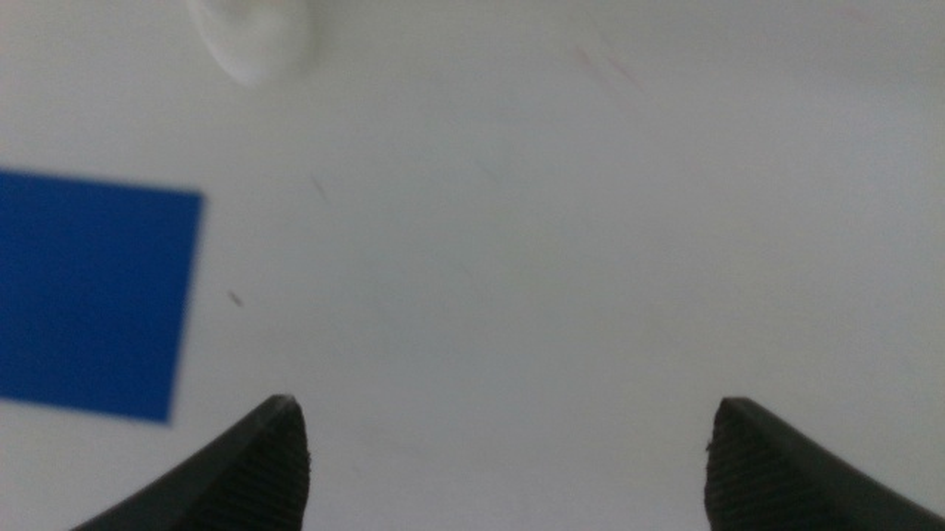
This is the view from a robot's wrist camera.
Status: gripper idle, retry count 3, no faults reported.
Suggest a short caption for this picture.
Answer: Gripper over a nearly bare surface
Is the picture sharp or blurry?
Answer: Rather blurry, with soft edges
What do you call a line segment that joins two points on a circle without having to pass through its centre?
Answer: It is called a chord.
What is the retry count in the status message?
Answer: 3
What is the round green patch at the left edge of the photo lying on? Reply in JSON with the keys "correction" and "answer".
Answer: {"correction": "The patch at the left edge is blue with straight edges, not round and green.", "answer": "a pale grey or white surface"}
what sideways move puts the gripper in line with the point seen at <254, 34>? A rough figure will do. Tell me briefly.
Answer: Around 109 millimetres to the left.
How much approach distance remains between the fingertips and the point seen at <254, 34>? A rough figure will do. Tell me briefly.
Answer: Around 231 millimetres to go.
